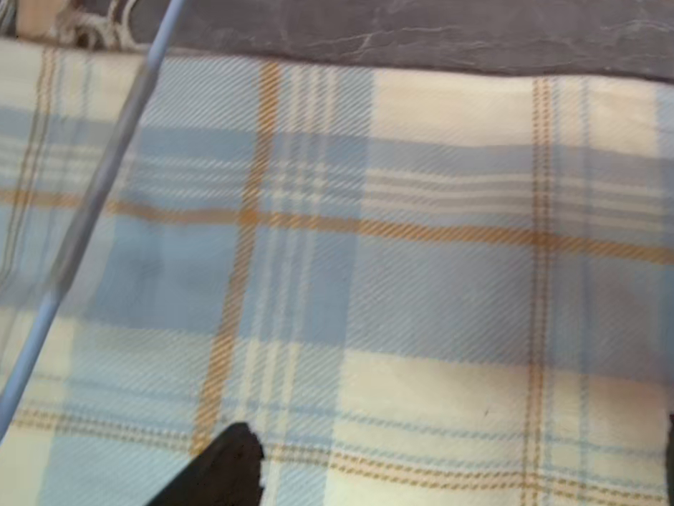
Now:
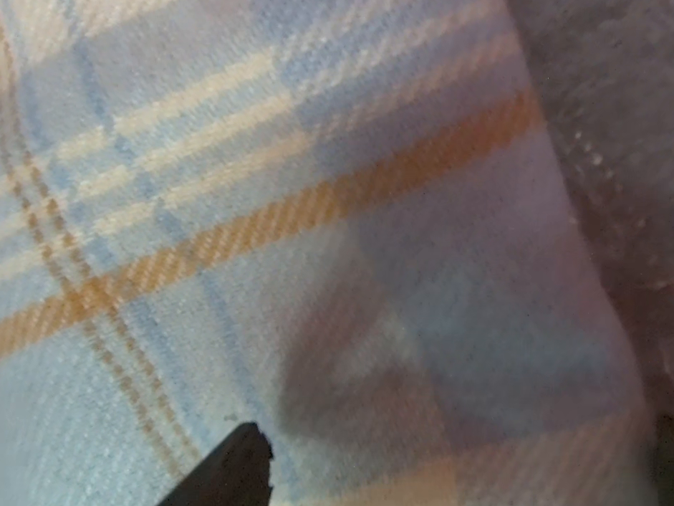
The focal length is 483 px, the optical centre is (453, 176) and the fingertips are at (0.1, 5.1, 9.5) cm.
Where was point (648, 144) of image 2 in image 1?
out of view
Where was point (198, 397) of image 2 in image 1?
[564, 304]
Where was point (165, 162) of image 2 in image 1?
[600, 206]
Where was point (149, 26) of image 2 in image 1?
[616, 157]
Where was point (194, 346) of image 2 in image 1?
[570, 282]
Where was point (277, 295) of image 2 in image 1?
[614, 280]
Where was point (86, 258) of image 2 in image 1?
[549, 223]
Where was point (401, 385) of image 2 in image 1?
[649, 344]
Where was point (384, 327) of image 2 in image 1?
[652, 316]
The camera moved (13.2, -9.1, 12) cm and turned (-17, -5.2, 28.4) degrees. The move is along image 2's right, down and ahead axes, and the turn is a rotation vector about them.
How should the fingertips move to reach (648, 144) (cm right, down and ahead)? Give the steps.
Same point in image 1: out of view, so can't triangulate
Estimated depth ~ 10.2 cm
Right of the camera = (x - centre x) * depth / focal length = (648 - 453) * 10.2 / 483 = 4.1 cm
Down from the camera = (y - centre y) * depth / focal length = (144 - 176) * 10.2 / 483 = -0.7 cm
From the fingertips = (right, down, depth) - fingertips = (4.1, -0.7, 10.2) - (0.1, 5.1, 9.5) = (4.0, -5.8, 0.7) cm
If I closed now, would that point be between the fingertips? no
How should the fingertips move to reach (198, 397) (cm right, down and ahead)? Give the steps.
Same point in image 1: (564, 304)
Lens distortion: small
With the camera's turn undone = (564, 304) rotated by (17, 5.2, -28.4) degrees = (621, 86)
Parallax in x = 621 - 198 = 423 px
Pixels from centre = 621 - 453 = 168 px
Depth = (focal length * move right - pixels from centre * move ahead) / parallax = (483 * 13.2 - 168 * 12) / 423 = (6375.6 - 2016) / 423 = 4359.6 / 423 = 10.3 cm
Right of the camera ~ -5.5 cm
Down from the camera ~ 4.4 cm
From the fingertips = (right, down, depth) - fingertips = (-5.5, 4.4, 10.3) - (0.1, 5.1, 9.5) = (-5.6, -0.7, 0.8) cm
If I closed now, would that point be between the fingertips? no
